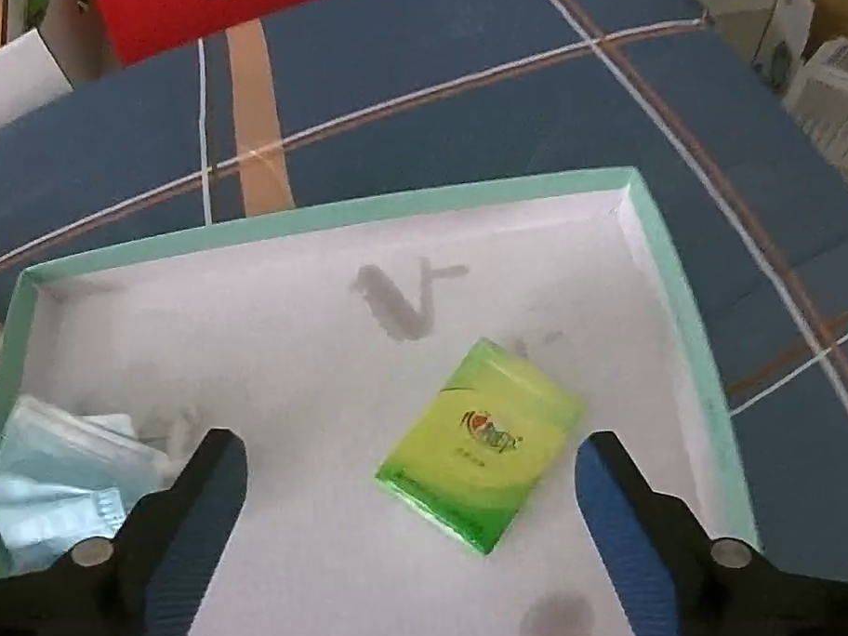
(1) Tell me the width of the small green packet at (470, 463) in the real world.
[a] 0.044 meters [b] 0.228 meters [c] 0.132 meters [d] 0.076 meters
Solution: a
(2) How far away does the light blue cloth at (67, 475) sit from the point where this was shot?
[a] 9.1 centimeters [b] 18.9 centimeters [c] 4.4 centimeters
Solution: b
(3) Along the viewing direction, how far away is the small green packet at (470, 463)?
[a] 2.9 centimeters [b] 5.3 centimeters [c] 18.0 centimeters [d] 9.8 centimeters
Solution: c
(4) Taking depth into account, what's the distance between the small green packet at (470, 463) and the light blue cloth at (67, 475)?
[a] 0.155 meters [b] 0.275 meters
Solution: a
